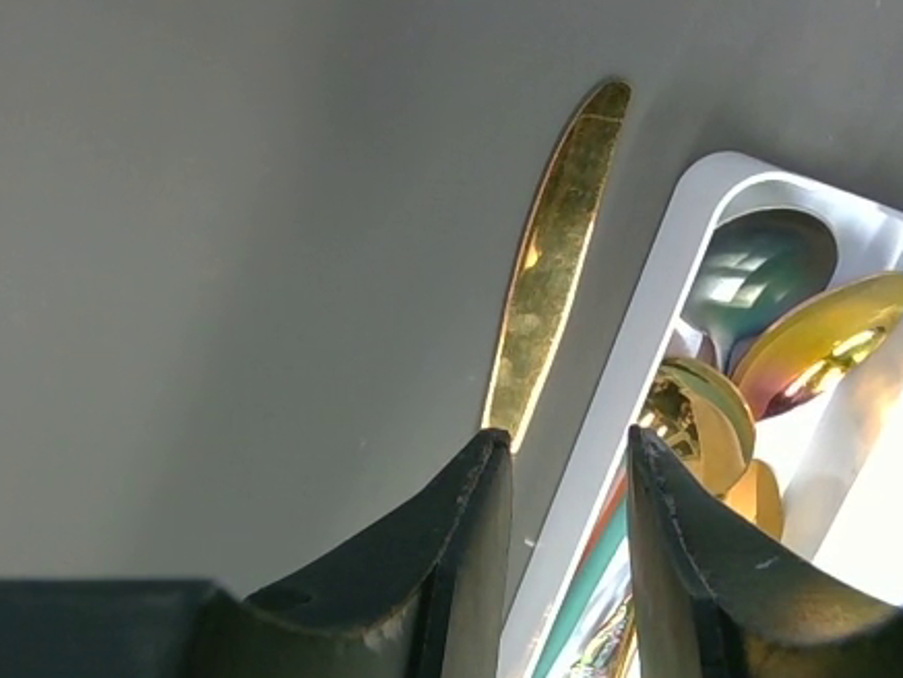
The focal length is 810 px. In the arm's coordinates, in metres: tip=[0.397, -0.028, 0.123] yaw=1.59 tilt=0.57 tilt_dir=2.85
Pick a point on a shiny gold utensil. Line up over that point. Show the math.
Shiny gold utensil: at (556, 238)
Going straight down, the gripper lands at: (505, 295)
Error right in the picture ≈ 0.016 m
Error up in the picture ≈ 0.017 m
Picture right, in the arm's axes = (cos(yaw), sin(yaw)) = (cos(1.59), sin(1.59)) = (-0.019, 1.000)
Picture up, in the arm's axes = (-sin(yaw), cos(yaw)) = (-1.000, -0.019)
Move = error right × picture right + error up × picture up = 0.016 × (-0.019, 1.000) + 0.017 × (-1.000, -0.019) = (-0.017, 0.016) m
Goal = tip + move = (0.397, -0.028) + (-0.017, 0.016) = (0.380, -0.012) m
Distance to move = √((-0.017)² + 0.016²) = 0.023 m
Lined up to begin with (within 0.02 m)? 0.023 ≥ 0.02, so no
